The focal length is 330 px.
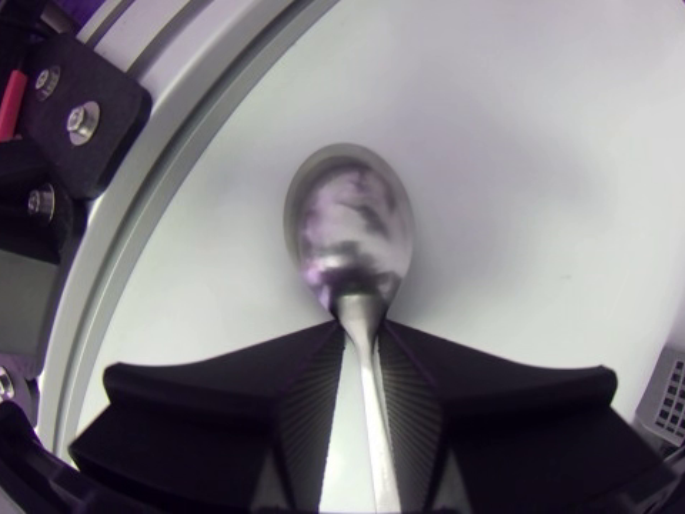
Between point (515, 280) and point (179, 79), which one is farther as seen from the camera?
point (515, 280)

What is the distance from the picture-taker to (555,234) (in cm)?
11.5

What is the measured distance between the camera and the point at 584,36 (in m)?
0.111

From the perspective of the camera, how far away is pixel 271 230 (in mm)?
117

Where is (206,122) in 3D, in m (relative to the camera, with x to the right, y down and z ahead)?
(-0.051, -0.048, 0.104)

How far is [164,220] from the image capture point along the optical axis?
0.385ft

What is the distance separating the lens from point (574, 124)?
0.371 ft

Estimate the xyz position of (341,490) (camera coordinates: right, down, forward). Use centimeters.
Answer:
(-0.2, 10.6, 11.9)

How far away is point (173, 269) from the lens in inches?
4.64

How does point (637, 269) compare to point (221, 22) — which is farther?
point (637, 269)

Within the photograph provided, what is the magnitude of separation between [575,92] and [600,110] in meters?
0.017

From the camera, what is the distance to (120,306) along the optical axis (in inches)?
4.68

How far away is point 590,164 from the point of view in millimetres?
113

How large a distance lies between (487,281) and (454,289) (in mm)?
14

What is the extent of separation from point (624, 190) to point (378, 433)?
16.1cm

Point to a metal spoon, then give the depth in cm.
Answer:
(348,227), 9.6 cm

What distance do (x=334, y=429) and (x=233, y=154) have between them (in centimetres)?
11.4

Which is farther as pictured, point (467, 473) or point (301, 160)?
point (301, 160)
